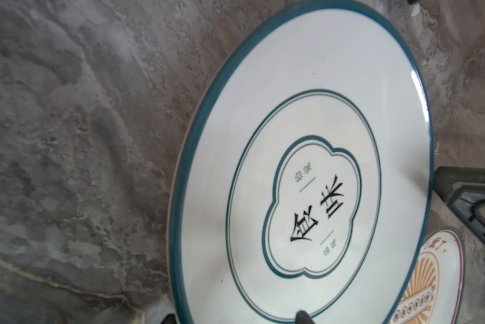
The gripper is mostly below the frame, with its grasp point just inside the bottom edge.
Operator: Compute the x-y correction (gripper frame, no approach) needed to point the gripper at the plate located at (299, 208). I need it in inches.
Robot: It's 1.4 inches right and 0.8 inches up in the gripper's frame.
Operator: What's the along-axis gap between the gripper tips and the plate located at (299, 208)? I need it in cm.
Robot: Around 5.1 centimetres to go.
